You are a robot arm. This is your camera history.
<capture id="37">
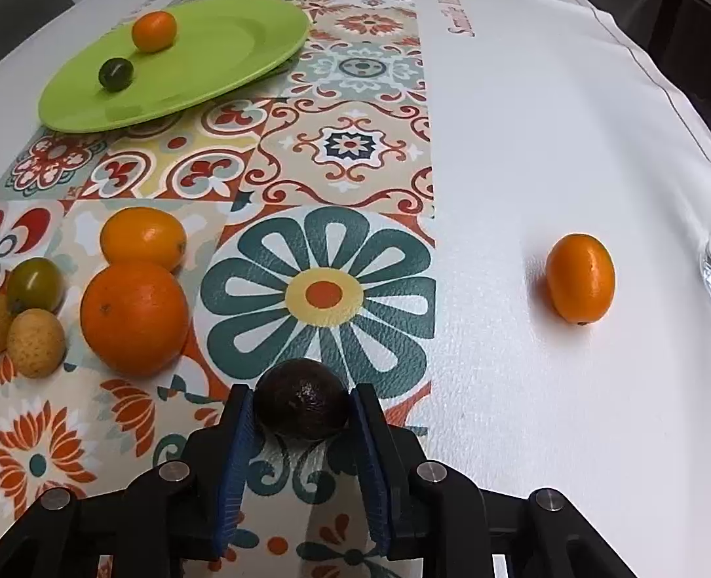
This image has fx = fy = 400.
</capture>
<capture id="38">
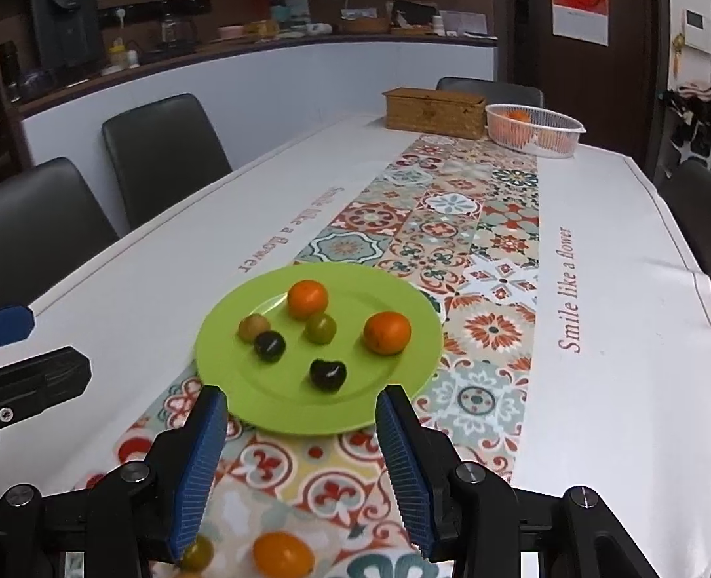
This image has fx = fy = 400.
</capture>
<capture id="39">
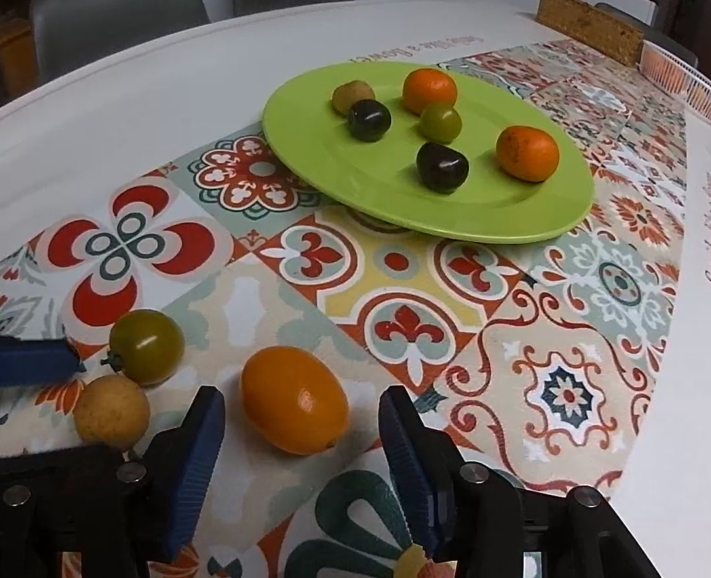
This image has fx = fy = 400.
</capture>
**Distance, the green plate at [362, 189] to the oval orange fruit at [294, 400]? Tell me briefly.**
About 11.3 centimeters, straight-line.

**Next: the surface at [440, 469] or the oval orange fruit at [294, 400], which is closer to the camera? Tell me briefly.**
Should be the surface at [440, 469].

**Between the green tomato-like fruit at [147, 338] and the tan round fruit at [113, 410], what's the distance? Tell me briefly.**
Just about 2.8 centimeters.

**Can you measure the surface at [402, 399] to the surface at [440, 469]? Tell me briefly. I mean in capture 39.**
roughly 3.1 centimeters

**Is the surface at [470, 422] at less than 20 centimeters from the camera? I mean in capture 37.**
yes

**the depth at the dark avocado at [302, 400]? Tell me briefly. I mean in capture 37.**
Looks like 11.0 centimeters.

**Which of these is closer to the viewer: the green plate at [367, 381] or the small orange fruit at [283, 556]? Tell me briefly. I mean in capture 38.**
The small orange fruit, I think.

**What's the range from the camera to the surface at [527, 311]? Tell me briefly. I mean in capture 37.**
15.2 centimeters from the camera.

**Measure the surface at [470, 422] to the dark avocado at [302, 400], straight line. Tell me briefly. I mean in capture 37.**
About 5.9 centimeters.

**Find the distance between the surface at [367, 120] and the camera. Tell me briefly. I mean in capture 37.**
It's about 21.2 centimeters away.

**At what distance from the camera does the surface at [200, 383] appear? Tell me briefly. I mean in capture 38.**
Approximately 32.7 centimeters.

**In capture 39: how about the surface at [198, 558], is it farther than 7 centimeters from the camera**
yes

